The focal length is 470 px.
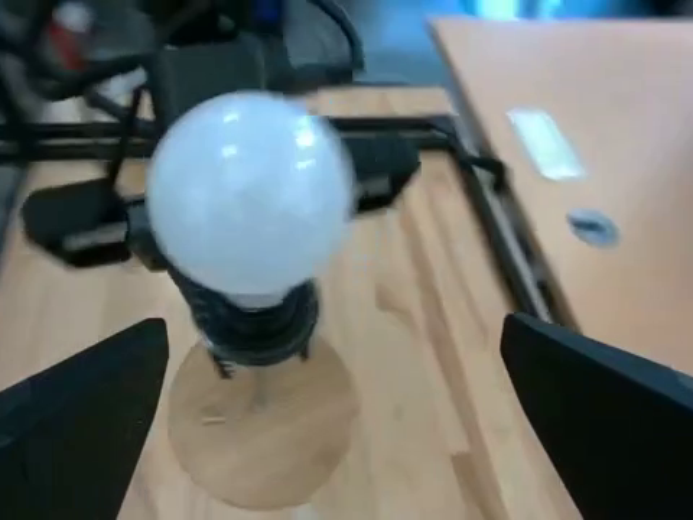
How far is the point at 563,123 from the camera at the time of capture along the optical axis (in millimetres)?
985

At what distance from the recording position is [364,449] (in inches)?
21.72

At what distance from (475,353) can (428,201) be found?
10.90 inches

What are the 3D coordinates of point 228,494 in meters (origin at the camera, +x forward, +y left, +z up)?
(0.499, 0.127, -0.253)

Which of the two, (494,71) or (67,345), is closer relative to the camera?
(67,345)

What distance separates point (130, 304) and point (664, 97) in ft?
3.849

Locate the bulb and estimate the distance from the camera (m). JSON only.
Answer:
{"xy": [250, 179], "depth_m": 0.113}

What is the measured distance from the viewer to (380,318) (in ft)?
2.167

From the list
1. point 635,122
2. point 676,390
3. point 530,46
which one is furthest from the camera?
point 530,46

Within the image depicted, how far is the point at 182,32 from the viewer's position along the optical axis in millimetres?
204

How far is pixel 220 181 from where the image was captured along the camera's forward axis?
0.112 meters

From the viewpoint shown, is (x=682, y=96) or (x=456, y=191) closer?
(x=456, y=191)

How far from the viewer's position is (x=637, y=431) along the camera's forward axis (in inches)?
2.96

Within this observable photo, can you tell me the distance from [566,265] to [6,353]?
0.798 m

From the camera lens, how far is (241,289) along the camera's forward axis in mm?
121

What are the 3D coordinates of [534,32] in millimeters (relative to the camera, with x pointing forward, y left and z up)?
(1208, -463, 563)

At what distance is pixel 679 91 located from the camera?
1.114m

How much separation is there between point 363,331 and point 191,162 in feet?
1.798
